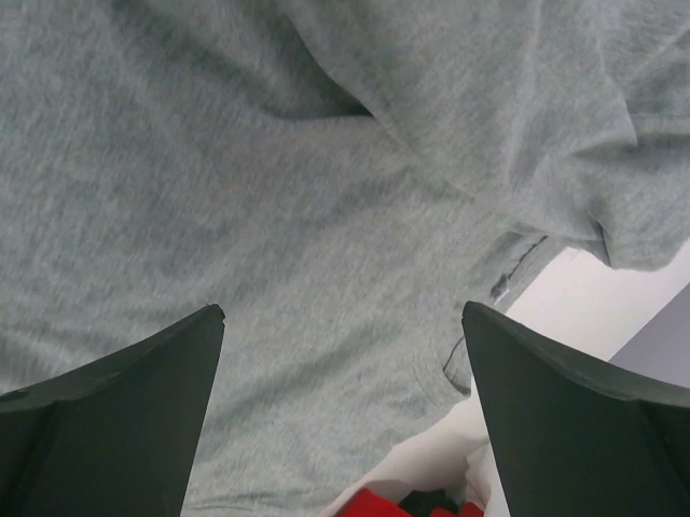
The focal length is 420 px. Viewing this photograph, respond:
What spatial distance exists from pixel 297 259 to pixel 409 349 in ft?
0.358

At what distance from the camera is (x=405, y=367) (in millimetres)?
269

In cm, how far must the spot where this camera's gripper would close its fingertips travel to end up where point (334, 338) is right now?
7.6

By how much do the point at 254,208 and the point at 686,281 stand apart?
434 mm

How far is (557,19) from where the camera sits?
15.8cm

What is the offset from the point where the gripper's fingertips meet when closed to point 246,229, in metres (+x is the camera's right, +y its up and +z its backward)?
(-0.038, 0.029, -0.024)

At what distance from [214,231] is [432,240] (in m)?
0.111

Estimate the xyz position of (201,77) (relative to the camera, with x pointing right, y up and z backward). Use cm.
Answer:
(-4.7, 6.0, -13.9)

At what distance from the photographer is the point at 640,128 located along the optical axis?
0.664 ft

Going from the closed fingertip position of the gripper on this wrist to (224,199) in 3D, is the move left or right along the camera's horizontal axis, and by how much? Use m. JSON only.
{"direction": "left", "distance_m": 0.044}

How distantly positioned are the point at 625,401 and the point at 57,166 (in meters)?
0.162

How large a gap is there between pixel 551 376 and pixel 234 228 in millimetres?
127

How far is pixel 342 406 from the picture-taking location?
0.260 metres

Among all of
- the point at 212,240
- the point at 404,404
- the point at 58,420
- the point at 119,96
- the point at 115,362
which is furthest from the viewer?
the point at 404,404

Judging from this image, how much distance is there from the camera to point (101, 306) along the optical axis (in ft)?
0.541

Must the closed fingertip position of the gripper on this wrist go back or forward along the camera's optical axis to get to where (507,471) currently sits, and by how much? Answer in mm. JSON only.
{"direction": "back", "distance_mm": 37}

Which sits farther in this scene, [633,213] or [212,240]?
[633,213]

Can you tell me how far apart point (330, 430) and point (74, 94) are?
22.7 cm

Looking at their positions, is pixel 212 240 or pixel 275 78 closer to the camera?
pixel 275 78

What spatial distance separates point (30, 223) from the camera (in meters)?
0.141

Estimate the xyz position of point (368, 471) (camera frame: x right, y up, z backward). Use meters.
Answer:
(0.019, -0.161, -0.315)

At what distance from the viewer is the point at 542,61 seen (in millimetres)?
167

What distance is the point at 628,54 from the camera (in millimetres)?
188

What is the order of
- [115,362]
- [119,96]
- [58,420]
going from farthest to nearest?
[119,96] > [115,362] > [58,420]

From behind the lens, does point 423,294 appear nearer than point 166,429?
No

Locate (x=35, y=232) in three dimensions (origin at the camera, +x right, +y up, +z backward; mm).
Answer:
(-105, 9, -143)

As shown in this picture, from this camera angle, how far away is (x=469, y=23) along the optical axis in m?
0.139
